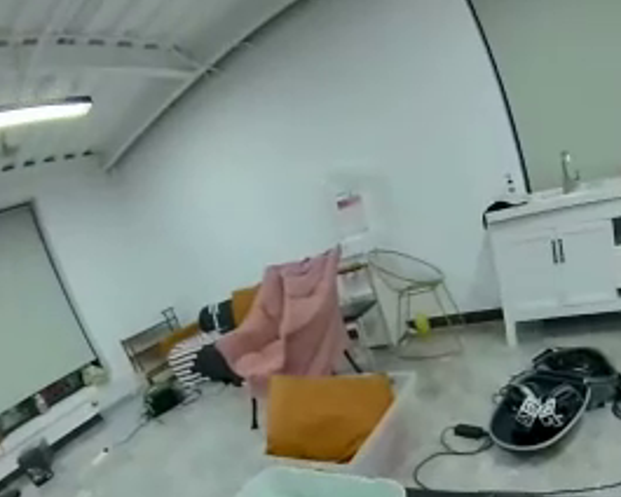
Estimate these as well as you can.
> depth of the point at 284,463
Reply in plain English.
Looks like 1.06 m.
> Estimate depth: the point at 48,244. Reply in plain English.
Looks like 3.66 m.
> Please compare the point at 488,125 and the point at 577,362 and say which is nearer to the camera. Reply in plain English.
The point at 577,362 is nearer.
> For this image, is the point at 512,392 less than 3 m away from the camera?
Yes
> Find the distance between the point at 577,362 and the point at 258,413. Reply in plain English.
1.90 m or so.
